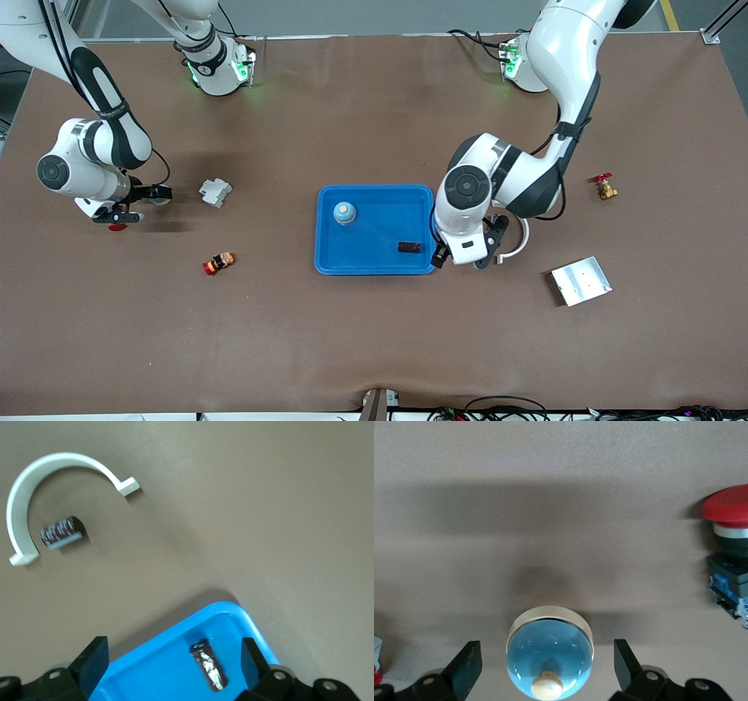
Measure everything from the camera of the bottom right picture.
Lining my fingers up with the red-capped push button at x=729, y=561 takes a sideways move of 11 centimeters to the right.
